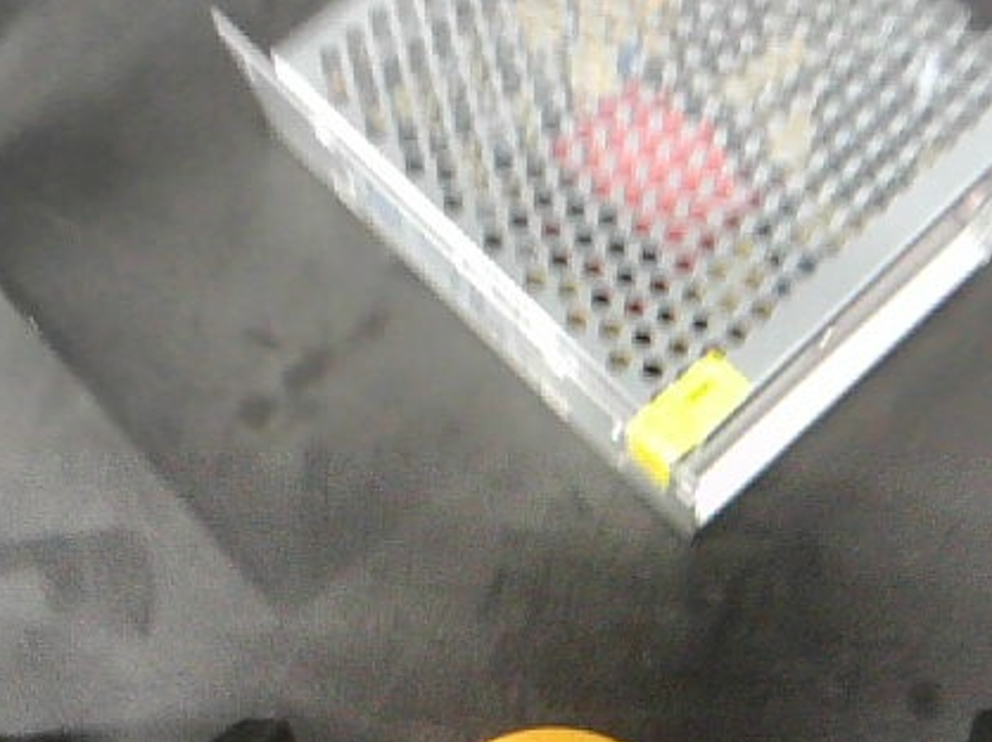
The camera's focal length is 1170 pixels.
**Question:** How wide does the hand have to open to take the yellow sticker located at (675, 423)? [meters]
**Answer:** Around 0.012 m.

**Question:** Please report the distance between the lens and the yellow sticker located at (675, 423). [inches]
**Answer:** Around 7.8 in.

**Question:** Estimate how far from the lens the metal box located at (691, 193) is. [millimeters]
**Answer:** Around 212 mm.

